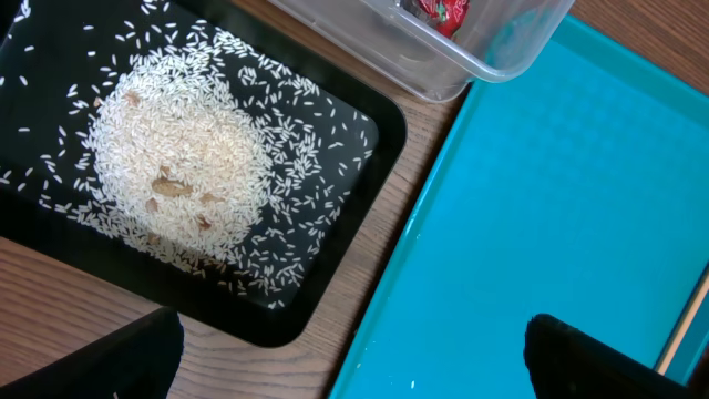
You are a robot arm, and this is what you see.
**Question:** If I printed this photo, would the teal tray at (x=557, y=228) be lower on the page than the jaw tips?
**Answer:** no

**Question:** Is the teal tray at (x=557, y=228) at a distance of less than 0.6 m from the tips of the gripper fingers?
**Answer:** yes

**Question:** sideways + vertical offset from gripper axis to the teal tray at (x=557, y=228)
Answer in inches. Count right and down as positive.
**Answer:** 6.7, 3.2

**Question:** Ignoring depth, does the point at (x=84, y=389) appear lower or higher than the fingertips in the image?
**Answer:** lower

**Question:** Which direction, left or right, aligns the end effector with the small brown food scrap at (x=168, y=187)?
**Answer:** left

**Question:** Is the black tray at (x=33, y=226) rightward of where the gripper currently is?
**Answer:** no

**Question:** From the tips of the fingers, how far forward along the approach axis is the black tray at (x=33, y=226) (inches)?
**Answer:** 5.2

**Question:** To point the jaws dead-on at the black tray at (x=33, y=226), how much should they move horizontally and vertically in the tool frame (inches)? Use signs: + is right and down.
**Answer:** -8.4, 1.9

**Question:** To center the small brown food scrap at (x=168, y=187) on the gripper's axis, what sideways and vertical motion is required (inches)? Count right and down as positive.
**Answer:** -5.2, 1.2

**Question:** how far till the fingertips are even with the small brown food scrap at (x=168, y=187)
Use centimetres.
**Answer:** 15.9

